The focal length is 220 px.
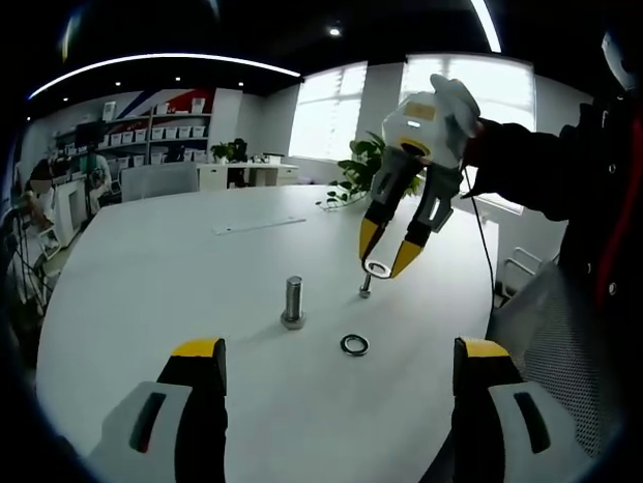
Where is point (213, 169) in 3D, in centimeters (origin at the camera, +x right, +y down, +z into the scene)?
(-135.7, -90.3, 241.3)

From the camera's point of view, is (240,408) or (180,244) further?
(180,244)

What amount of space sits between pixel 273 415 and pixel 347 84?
3942 mm

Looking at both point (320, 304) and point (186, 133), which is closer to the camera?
point (320, 304)

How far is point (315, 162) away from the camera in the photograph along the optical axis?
364.2 cm

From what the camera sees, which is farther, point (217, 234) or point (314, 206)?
point (314, 206)

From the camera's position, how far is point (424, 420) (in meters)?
0.145

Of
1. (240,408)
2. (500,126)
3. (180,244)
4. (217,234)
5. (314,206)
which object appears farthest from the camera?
(314,206)

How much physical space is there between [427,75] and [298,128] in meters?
2.652

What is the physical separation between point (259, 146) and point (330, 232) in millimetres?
5213

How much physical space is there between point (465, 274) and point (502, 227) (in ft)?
5.865

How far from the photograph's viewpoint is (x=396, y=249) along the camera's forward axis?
56.8 centimetres

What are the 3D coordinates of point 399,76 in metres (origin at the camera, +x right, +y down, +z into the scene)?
(1.025, -2.271, 2.230)

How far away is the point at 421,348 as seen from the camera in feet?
0.795

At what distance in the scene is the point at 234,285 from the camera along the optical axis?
326 millimetres

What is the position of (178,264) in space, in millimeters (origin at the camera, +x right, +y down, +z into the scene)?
(-271, 42, 350)

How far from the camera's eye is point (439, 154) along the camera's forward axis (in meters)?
0.148

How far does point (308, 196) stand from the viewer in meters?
1.075

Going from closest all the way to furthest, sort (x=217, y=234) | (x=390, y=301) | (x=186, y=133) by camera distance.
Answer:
(x=390, y=301) → (x=217, y=234) → (x=186, y=133)

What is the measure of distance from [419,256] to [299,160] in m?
3.782

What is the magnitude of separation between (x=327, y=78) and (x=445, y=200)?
13.915ft

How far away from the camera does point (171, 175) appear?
0.883 meters

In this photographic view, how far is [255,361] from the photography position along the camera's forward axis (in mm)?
204
